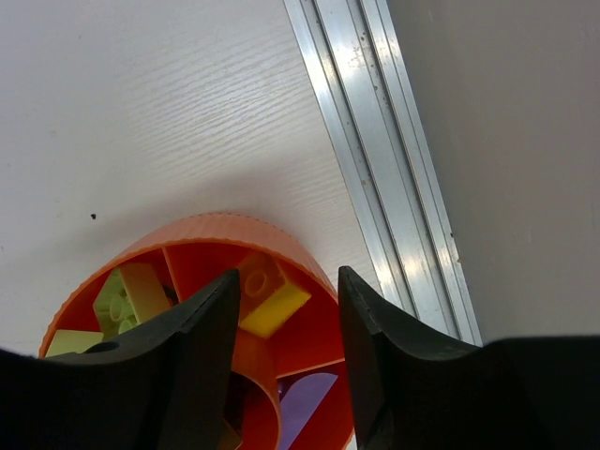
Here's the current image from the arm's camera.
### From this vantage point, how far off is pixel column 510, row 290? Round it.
27 cm

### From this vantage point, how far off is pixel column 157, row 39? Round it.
22 cm

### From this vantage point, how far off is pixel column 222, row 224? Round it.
19 cm

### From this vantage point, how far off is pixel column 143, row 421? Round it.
6 cm

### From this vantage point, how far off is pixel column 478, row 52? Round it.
21 cm

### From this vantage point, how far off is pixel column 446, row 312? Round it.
30 cm

